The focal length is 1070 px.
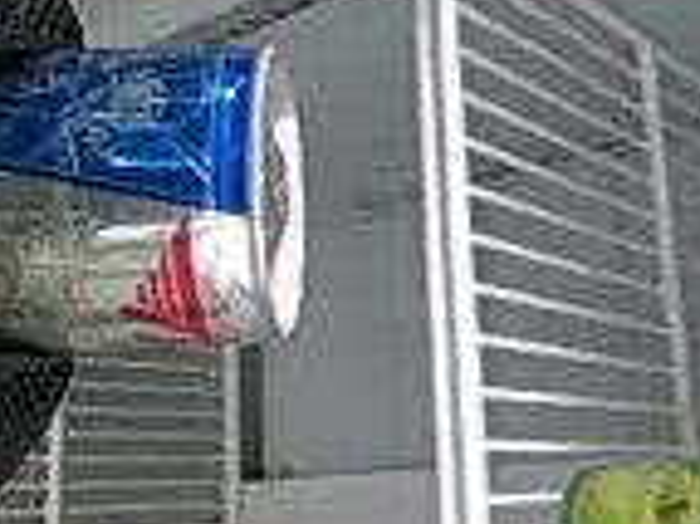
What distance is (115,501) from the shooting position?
800 mm

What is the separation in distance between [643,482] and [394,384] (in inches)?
17.49

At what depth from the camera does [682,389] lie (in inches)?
17.78

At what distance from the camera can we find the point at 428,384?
0.769 m

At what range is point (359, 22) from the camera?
19.07 inches

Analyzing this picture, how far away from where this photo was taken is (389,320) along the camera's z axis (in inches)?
31.44

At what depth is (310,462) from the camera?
83.8cm

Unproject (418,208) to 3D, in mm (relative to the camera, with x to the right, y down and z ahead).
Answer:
(51, -40, 780)

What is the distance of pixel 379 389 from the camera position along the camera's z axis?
2.619ft

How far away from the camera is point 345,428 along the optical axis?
817 millimetres

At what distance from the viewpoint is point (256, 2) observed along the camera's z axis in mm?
460

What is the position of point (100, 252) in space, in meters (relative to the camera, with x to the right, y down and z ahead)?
(-0.035, -0.002, 0.152)

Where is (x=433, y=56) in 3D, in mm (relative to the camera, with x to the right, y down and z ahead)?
(29, -70, 359)

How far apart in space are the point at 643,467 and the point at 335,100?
0.948 feet

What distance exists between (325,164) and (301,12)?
0.717 ft
